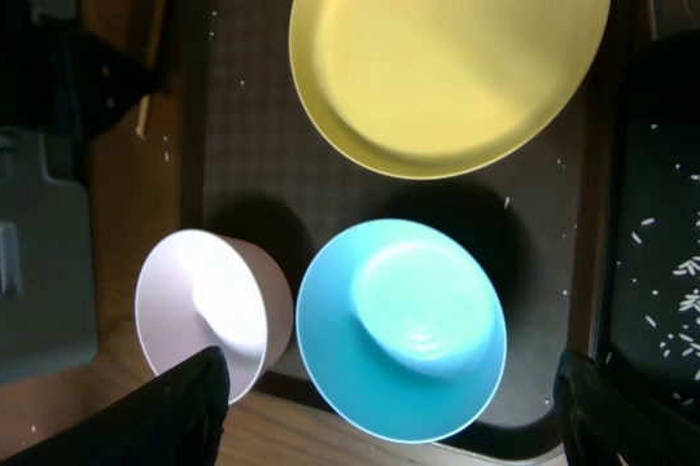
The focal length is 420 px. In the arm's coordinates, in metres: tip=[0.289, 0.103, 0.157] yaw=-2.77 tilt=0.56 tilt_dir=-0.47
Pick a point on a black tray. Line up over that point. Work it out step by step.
Black tray: pixel (691, 77)
Going straight down, the gripper lands at: (491, 288)
Offset right in the image ~ 0.095 m
Offset up in the image ~ 0.111 m
Image right, in the arm's axes = (cos(yaw), sin(yaw)) = (cos(-2.77), sin(-2.77)) = (-0.932, -0.363)
Image up, in the arm's axes = (-sin(yaw), cos(yaw)) = (0.363, -0.932)
Move = offset right * image right + offset up * image up = 0.095 * (-0.932, -0.363) + 0.111 * (0.363, -0.932) = (-0.048, -0.138) m
Goal = tip + move = (0.289, 0.103) + (-0.048, -0.138) = (0.241, -0.035) m
Distance to move = sqrt((-0.048)**2 + (-0.138)**2) = 0.146 m
Lined up already (within 0.02 m)? 0.146 >= 0.02, so no
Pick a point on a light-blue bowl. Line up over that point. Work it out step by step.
Light-blue bowl: pixel (399, 322)
Going straight down, the gripper lands at: (491, 288)
Offset right in the image ~ -0.059 m
Offset up in the image ~ -0.027 m
Image right, in the arm's axes = (cos(yaw), sin(yaw)) = (cos(-2.77), sin(-2.77)) = (-0.932, -0.363)
Image up, in the arm's axes = (-sin(yaw), cos(yaw)) = (0.363, -0.932)
Move = offset right * image right + offset up * image up = -0.059 * (-0.932, -0.363) + (-0.027) * (0.363, -0.932) = (0.045, 0.047) m
Goal = tip + move = (0.289, 0.103) + (0.045, 0.047) = (0.334, 0.150) m
Distance to move = sqrt(0.045**2 + 0.047**2) = 0.065 m
Lined up already (within 0.02 m)? 0.065 >= 0.02, so no
